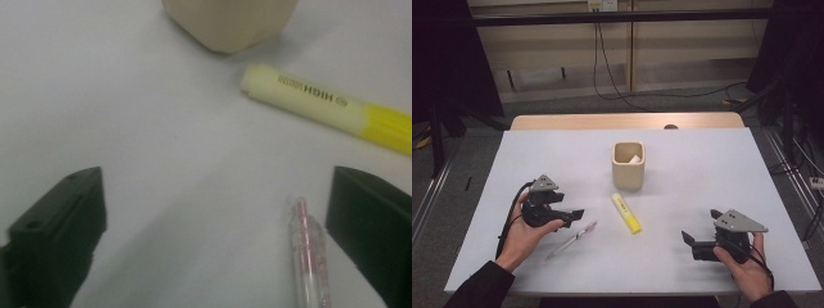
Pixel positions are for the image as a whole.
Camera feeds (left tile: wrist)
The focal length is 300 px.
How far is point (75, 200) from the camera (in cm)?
7.7
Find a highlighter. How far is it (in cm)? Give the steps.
Position in the image: (338, 112)
Opposite edges: (329, 126), (340, 95)
Size in pixels = sqrt((340 - 329)^2 + (126 - 95)^2) = 33 px
Physical size ≈ 2.1 cm
Distance = focal length * physical size / size in pixels = 300 * 2.1 / 33 = 19.1 cm
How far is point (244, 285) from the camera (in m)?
0.136
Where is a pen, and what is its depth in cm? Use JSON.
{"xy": [310, 265], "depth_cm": 14.5}
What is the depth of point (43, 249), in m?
0.063
